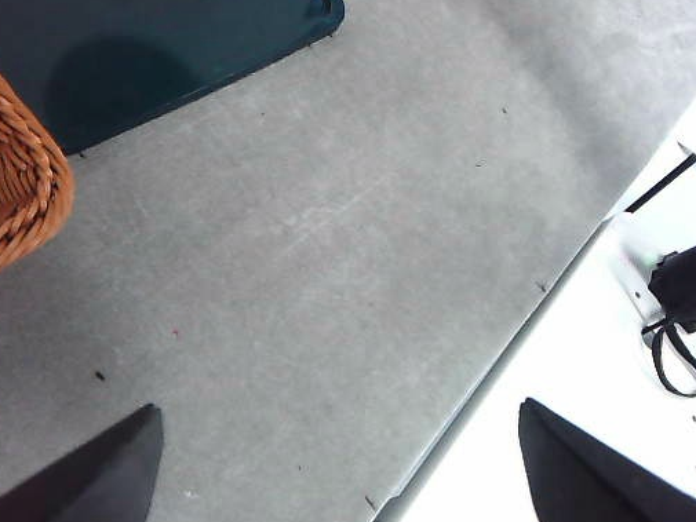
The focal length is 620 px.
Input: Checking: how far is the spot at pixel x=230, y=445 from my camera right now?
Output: 32.3cm
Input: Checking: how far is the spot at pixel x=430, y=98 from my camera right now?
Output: 50.1cm
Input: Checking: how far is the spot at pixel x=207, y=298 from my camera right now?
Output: 34.7cm
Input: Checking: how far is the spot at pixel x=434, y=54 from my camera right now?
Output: 52.5cm
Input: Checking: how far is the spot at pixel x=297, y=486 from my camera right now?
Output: 33.1cm
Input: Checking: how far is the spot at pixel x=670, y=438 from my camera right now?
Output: 47.7cm
